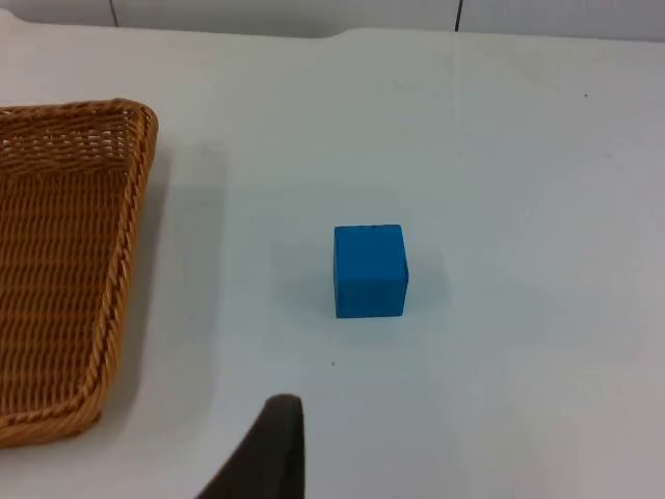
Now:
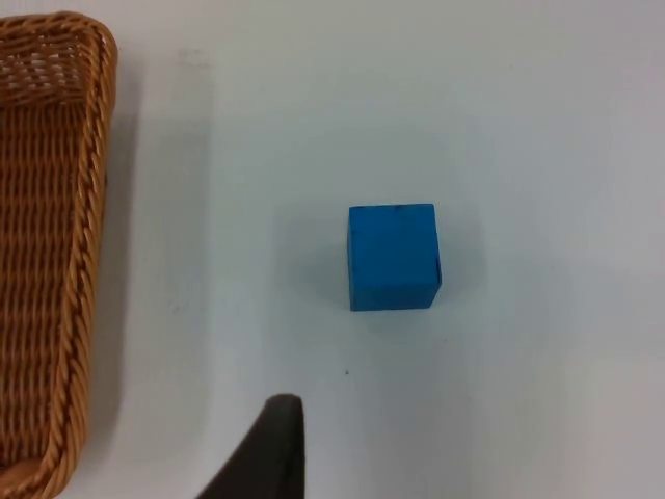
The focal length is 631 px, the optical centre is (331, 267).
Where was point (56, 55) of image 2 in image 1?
[108, 131]
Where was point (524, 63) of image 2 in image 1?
[471, 153]
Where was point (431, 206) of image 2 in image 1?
[399, 226]
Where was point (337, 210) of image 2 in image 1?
[325, 248]
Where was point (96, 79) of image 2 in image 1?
[141, 140]
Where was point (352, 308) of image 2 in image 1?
[338, 315]
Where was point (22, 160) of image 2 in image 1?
[72, 208]
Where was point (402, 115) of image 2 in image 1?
[377, 185]
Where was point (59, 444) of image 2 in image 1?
[95, 378]
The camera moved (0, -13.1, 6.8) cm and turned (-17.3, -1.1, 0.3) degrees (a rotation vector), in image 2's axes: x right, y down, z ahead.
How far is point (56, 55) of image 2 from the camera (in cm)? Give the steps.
In image 1: (108, 131)
Lens distortion: small
Corrected for the turn = (108, 131) rotated by (17.3, 1.1, -0.3) degrees = (94, -86)
Parallax in y = -86 - 55 = -141 px
Pixels from centre = -86 - 267 = -353 px
Depth = (focal length * move down - pixels from centre * move ahead) / parallax = (631 * (-13.1) - (-353) * 6.8) / (-141) = (-8266.1 - (-2400.4)) / (-141) = -5865.7 / (-141) = 41.6 cm
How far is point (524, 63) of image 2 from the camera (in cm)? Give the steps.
In image 1: (471, 153)
Lens distortion: small
Corrected for the turn = (471, 153) rotated by (17.3, 1.1, -0.3) degrees = (499, -64)
Parallax in y = -64 - 63 = -127 px
Pixels from centre = -64 - 267 = -331 px
Depth = (focal length * move down - pixels from centre * move ahead) / parallax = (631 * (-13.1) - (-331) * 6.8) / (-127) = (-8266.1 - (-2250.8)) / (-127) = -6015.3 / (-127) = 47.4 cm
